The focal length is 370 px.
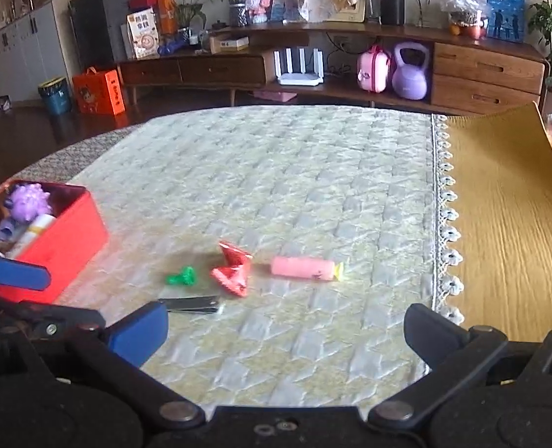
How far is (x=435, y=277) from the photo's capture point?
28.6 cm

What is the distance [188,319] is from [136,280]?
7.6 cm

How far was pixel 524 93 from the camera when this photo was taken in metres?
1.19

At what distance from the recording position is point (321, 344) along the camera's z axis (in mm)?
249

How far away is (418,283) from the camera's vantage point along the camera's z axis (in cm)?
28.3

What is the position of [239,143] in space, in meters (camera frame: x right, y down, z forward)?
(-0.053, -0.116, 0.523)

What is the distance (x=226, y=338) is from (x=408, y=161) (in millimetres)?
318

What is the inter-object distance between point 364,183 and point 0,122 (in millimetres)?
3981

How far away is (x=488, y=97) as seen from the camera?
1.29 metres

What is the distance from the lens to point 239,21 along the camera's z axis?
5.782ft

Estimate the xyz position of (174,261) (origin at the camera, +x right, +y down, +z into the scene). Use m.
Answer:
(-0.095, 0.035, 0.335)

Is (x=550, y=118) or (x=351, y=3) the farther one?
(x=351, y=3)

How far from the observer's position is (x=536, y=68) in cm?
110.9

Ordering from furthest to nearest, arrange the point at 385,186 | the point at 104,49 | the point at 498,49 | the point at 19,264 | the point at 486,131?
the point at 104,49 → the point at 498,49 → the point at 486,131 → the point at 385,186 → the point at 19,264

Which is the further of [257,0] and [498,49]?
[257,0]

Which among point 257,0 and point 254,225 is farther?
point 257,0

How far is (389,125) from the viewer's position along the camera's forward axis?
535 mm

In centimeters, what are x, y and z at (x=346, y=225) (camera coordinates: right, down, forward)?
(6.9, 0.1, 35.4)

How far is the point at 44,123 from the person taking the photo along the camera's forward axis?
2437 millimetres

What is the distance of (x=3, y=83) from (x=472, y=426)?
4.66 m

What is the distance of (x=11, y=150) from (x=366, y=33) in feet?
8.03

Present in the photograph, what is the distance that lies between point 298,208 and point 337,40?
1.74 m

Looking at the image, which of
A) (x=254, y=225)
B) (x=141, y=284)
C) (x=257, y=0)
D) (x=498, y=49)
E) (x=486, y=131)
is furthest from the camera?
(x=257, y=0)
